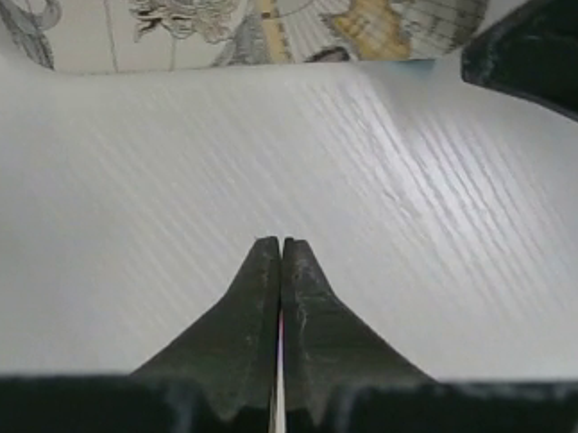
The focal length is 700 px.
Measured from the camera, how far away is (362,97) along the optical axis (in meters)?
0.26

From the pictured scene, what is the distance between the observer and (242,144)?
0.25 metres

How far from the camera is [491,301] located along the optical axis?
285mm

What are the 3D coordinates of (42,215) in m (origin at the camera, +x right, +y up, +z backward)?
(-0.086, 0.001, -0.243)

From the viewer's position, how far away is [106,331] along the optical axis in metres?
0.26

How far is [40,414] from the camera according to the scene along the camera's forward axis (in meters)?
0.03

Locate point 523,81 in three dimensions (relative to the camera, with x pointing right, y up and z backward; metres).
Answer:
(0.074, 0.042, -0.217)

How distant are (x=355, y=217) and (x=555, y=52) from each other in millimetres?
96

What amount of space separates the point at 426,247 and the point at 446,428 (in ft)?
0.81

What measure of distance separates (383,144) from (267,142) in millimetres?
45

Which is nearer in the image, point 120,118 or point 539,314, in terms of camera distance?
point 120,118

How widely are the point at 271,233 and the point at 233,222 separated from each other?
0.01m

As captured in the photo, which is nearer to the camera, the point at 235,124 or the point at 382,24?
the point at 382,24

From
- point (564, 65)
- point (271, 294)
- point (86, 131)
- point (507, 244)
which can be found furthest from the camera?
point (507, 244)

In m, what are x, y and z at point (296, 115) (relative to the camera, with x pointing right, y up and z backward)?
(0.003, 0.037, -0.255)

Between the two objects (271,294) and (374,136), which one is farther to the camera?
(374,136)

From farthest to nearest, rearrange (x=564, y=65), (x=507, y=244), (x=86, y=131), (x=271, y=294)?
(x=507, y=244) → (x=86, y=131) → (x=564, y=65) → (x=271, y=294)

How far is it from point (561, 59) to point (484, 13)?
3.8 cm

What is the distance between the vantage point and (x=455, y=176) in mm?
272

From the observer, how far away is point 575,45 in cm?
19.9

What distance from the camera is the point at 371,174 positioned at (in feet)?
0.87

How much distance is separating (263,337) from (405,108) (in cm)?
18.4

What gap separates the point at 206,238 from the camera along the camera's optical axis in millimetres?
256
